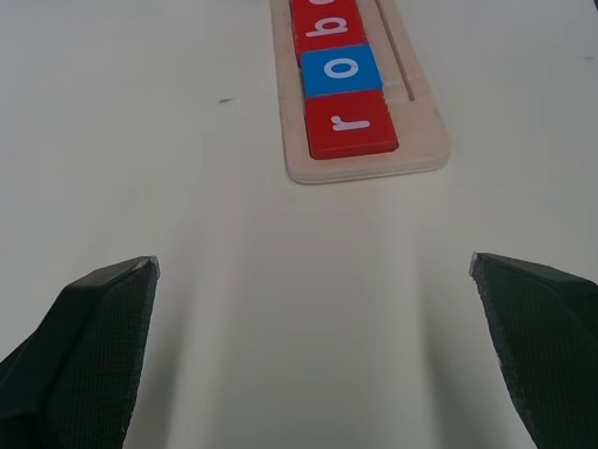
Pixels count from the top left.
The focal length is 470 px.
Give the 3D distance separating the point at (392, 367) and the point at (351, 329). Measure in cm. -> 1.8
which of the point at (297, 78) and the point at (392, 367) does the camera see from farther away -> point at (297, 78)
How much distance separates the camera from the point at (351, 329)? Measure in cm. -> 15.3
